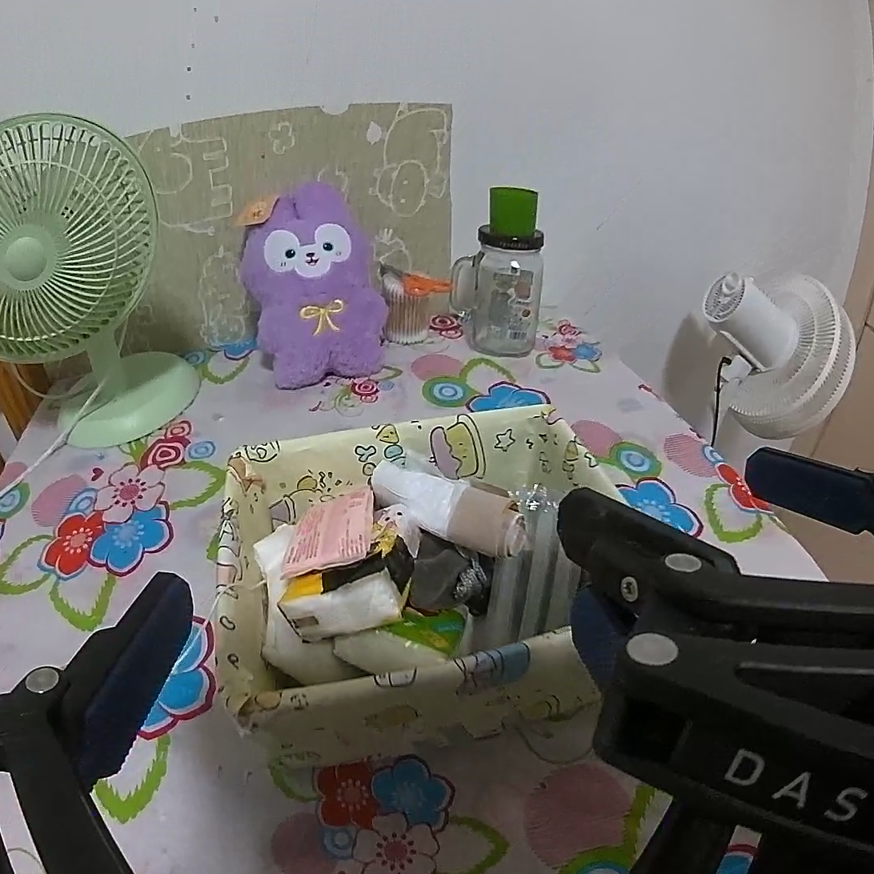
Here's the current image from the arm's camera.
Side to side, the width of the purple plush bunny is about 12.1 centimeters.
The image puts the white fan at x=788, y=330 at a depth of 55.2 centimeters.
In this image, the depth of the green lid is roughly 45.3 centimeters.
